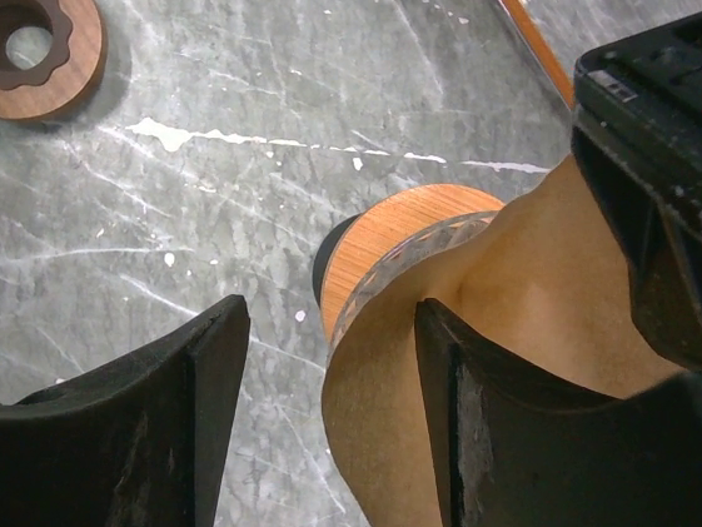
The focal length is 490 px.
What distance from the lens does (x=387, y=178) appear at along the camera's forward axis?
344mm

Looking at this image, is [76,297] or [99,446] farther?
[76,297]

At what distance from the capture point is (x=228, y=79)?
0.324 meters

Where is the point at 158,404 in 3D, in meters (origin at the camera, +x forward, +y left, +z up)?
(0.082, 0.032, -0.024)

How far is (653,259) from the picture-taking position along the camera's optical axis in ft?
0.346

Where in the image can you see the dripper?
(397, 238)

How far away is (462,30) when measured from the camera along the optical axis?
1.133ft

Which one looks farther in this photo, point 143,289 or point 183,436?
point 143,289

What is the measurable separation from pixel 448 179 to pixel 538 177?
0.229 ft

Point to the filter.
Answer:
[502,326]

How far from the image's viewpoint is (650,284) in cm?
11.0

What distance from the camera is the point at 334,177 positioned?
338 mm

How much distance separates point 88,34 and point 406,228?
0.232 m

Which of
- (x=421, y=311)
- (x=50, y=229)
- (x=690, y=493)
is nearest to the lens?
(x=690, y=493)

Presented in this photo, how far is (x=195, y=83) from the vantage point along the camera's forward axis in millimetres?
321

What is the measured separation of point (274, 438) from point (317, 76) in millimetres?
250

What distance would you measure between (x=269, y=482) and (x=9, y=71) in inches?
12.09

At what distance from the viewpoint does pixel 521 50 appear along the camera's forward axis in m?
0.353

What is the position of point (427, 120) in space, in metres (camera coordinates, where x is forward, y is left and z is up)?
(0.346, -0.054, 0.101)
